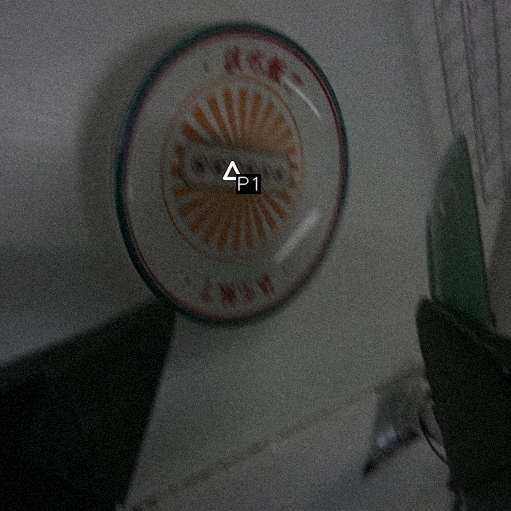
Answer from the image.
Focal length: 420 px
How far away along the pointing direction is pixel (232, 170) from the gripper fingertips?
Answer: 121 millimeters
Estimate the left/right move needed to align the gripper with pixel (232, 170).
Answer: left by 41 millimeters
